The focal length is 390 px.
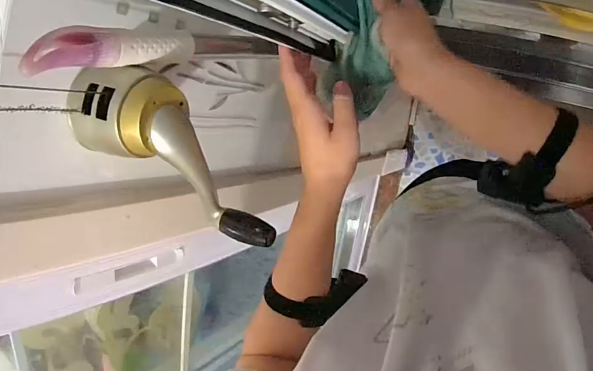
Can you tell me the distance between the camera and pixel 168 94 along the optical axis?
0.28 metres

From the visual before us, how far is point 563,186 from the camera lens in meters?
0.28

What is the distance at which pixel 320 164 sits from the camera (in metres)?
0.34

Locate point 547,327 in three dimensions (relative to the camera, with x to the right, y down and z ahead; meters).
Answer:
(0.143, 0.087, 0.181)

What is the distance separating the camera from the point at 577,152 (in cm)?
25.9

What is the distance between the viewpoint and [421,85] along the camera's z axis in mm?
318

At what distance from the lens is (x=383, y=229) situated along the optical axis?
19.51 inches

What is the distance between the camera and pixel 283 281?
0.38 metres

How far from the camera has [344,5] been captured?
1.101 feet

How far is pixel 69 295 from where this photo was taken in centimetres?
39.0
